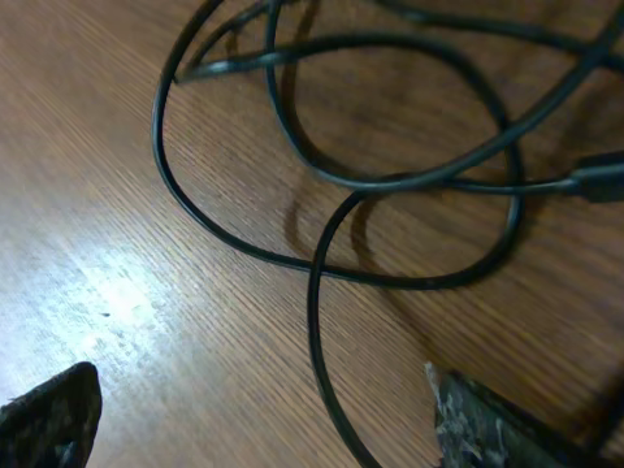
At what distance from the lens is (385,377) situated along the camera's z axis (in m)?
0.129

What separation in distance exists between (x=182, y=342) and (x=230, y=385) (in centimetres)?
2.6

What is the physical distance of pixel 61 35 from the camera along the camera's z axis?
222 millimetres

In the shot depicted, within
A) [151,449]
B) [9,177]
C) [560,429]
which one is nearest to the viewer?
[560,429]

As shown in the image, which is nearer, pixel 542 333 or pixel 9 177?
pixel 542 333

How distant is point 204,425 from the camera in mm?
149

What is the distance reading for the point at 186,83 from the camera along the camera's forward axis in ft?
0.587

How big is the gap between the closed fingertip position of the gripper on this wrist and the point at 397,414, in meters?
0.050

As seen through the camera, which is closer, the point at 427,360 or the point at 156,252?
the point at 427,360

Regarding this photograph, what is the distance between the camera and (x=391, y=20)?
0.147 meters

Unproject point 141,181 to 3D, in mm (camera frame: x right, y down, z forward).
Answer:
(-76, -23, 180)

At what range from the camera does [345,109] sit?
0.148m

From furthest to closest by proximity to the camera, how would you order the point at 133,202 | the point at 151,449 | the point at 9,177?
the point at 9,177, the point at 133,202, the point at 151,449

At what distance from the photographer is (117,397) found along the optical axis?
0.166 m

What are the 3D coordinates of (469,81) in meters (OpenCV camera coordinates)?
(0.048, -0.047, 0.134)

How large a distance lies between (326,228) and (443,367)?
0.055 m

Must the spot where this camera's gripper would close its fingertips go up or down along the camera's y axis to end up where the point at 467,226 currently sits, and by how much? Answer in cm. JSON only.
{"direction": "up", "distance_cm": 3.7}

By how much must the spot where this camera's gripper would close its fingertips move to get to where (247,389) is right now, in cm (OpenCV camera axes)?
(-1.3, 1.9, 5.1)

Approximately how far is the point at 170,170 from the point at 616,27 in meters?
0.153

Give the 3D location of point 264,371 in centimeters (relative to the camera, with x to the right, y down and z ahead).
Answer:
(-1.6, 4.7, 14.4)

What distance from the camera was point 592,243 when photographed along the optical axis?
4.54 inches

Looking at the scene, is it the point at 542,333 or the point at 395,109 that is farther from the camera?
the point at 395,109

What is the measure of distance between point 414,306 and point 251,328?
0.056m

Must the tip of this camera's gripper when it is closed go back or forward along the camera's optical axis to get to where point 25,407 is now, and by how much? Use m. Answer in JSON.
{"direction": "back", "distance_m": 0.029}

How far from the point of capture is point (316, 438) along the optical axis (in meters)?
0.133

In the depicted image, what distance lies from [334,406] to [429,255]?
5.5 centimetres

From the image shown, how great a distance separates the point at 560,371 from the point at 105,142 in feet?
0.647
